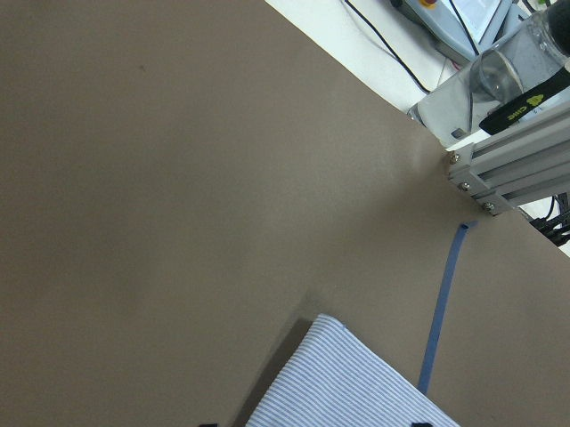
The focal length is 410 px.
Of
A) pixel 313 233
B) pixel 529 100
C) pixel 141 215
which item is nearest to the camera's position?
pixel 141 215

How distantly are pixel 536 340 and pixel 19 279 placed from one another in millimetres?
407

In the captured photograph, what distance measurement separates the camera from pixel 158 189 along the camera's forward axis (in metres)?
0.245

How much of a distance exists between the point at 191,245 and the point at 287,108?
127 mm

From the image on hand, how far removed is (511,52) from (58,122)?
40.4 cm

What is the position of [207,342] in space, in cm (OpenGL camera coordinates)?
(-4.5, -7.2, -23.6)

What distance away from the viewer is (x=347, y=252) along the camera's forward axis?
11.77 inches

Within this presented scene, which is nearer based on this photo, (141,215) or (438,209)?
(141,215)

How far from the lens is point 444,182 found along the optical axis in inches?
14.48

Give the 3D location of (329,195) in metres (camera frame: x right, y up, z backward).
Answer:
(0.032, 0.015, -0.304)

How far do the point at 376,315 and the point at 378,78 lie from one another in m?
0.336

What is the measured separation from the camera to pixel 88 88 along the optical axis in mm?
240

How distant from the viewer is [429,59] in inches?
22.99

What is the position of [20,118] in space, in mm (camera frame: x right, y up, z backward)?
(-140, 52, -219)

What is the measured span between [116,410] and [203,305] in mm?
67

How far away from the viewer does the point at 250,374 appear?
0.243 meters

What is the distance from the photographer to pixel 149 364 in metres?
0.218

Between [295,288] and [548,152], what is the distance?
0.693 ft

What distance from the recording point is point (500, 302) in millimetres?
365

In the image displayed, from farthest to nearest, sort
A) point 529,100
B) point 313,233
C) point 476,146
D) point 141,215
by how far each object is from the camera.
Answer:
point 529,100, point 476,146, point 313,233, point 141,215

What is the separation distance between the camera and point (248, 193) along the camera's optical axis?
27.3 cm

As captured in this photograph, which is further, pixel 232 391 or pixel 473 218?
pixel 473 218
